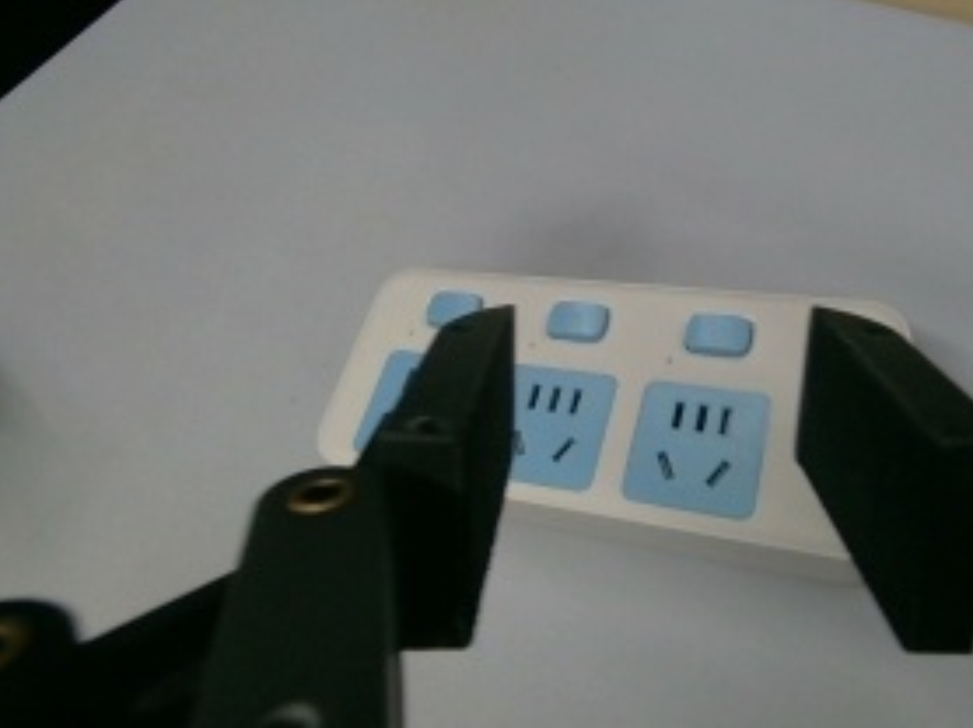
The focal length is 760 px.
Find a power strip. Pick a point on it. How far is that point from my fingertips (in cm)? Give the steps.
Where the fingertips would meet: pixel (643, 352), depth ≈ 11.2 cm
Power strip: pixel (631, 414), depth ≈ 20.6 cm
Forward = object depth − fingertip depth = 20.6 − 11.2 = 9.4 cm
Right of the fingertips ≈ 0.4 cm
Down from the fingertips ≈ 2.2 cm
Total distance = √(forward² + right² + down²) = √(9.4² + 0.4² + 2.2²) = 9.7 cm
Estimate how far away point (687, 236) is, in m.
0.266
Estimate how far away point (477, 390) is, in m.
0.083
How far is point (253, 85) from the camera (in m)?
0.394
